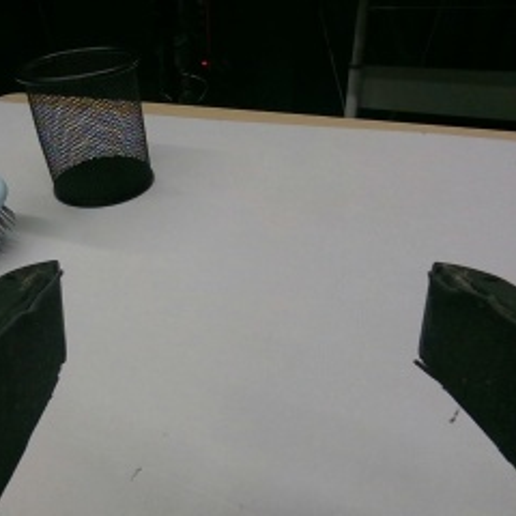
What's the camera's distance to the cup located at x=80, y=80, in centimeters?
about 30.3cm

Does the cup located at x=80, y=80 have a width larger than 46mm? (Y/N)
Y

